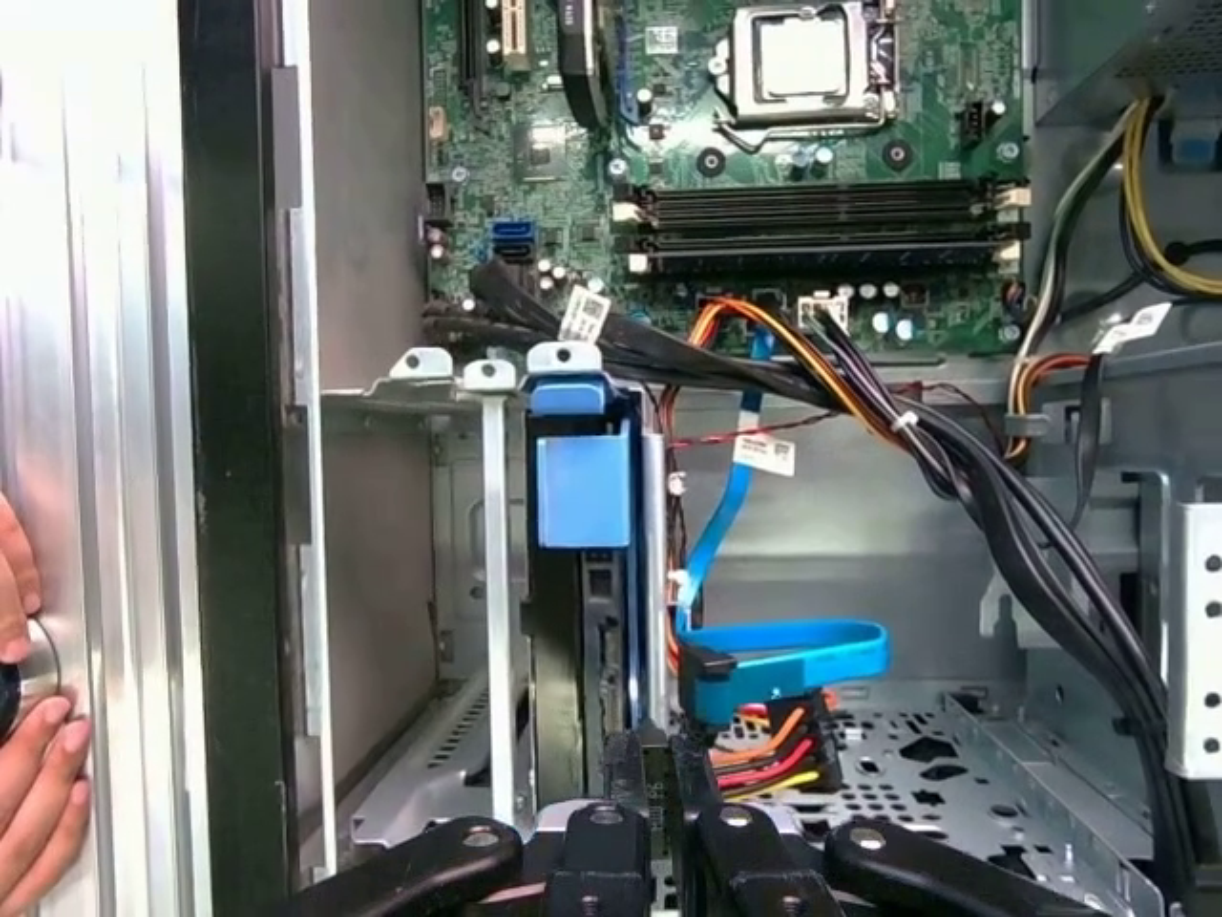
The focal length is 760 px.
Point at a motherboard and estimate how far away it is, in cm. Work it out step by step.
Pixel: (808, 157)
Endpoints: (428, 178), (1024, 178)
Apparent size = 1024 - 428 = 596 px
True size ~ 24.1 cm
Depth = focal length * true size / apparent size = 760 * 24.1 / 596 = 30.7 cm
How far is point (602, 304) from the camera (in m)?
0.240
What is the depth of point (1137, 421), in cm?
22.8
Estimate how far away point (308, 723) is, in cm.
17.4
